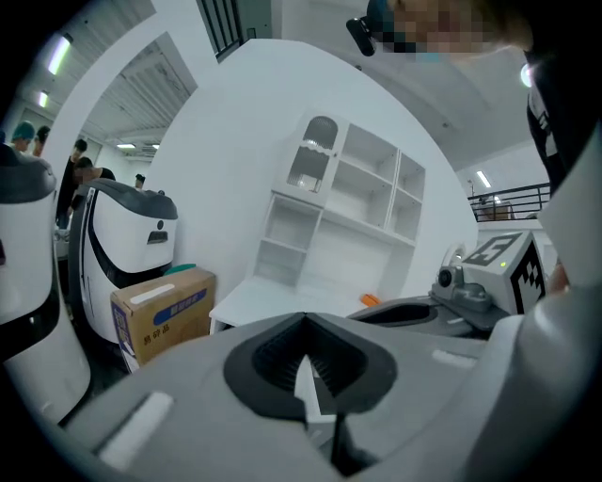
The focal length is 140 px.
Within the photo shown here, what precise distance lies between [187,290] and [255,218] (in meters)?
0.599

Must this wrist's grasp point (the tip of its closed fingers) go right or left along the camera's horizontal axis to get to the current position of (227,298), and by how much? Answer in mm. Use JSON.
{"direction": "left", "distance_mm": 292}

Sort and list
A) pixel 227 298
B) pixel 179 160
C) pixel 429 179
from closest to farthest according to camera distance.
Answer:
pixel 227 298
pixel 179 160
pixel 429 179

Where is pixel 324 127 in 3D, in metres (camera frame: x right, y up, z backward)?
(0.134, 0.718, -0.739)

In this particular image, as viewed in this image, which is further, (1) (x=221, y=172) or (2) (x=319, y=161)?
(1) (x=221, y=172)

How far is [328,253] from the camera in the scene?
101.3 cm

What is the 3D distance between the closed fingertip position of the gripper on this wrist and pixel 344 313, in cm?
68.0

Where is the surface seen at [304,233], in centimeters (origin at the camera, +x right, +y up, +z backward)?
(1.3, 5.9, -98.5)

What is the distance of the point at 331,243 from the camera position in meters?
1.013

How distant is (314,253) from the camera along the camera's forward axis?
3.293 feet

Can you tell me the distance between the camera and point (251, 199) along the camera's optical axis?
3.075 ft

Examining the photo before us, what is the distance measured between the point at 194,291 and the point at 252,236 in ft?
1.624

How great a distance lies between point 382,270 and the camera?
3.481ft

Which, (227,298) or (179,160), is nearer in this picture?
(227,298)

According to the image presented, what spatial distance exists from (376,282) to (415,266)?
1.507 feet

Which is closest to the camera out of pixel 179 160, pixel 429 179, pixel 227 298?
pixel 227 298

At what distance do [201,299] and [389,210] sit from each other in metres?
1.260

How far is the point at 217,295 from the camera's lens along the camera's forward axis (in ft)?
3.042

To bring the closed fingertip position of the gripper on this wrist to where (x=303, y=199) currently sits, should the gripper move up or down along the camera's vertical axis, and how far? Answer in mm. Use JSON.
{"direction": "up", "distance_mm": 278}

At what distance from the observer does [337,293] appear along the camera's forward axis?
100.2cm

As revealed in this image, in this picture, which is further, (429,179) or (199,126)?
(429,179)

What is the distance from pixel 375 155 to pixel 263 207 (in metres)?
0.965

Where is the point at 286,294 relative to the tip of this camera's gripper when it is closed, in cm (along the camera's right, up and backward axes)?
(-9.2, -21.7, -60.1)

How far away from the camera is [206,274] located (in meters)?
0.787

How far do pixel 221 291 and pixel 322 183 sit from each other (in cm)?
99.7

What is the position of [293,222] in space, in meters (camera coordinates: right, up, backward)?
(-0.059, 0.137, -0.976)

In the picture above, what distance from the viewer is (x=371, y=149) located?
91.2 cm
